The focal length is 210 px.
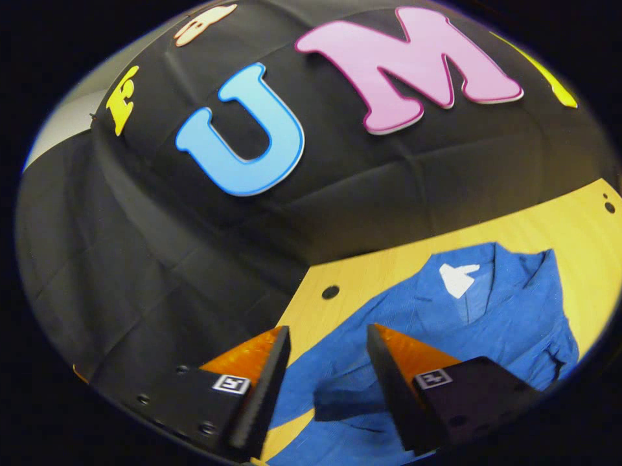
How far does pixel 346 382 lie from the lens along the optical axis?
0.260m

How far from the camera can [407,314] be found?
1.108ft

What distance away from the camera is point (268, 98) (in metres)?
0.336

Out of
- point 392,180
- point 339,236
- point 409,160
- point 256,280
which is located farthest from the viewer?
point 256,280

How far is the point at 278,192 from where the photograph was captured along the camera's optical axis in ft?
1.639

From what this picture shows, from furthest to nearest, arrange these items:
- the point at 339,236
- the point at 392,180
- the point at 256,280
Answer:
the point at 256,280
the point at 339,236
the point at 392,180

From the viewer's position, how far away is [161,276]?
541 millimetres

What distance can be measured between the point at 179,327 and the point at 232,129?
75.1 cm

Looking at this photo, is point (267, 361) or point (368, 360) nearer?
point (267, 361)

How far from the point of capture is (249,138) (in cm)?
40.7

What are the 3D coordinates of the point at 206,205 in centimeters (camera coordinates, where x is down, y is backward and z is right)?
(-9.9, -58.8, -32.6)

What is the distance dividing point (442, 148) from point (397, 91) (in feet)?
0.492

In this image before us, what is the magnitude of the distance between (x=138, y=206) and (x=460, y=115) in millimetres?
890

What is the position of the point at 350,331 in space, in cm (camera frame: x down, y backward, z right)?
(22.9, -37.7, 8.1)

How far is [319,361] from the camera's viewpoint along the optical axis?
332 mm

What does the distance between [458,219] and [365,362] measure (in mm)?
416

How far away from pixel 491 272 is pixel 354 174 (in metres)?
0.366

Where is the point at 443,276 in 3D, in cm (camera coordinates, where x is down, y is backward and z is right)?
(10.0, -36.1, 27.5)

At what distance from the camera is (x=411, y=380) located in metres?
0.058

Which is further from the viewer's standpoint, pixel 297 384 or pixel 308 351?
pixel 308 351

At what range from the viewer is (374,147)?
363 millimetres

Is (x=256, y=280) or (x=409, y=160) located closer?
(x=409, y=160)

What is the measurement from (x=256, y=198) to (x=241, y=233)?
0.577ft
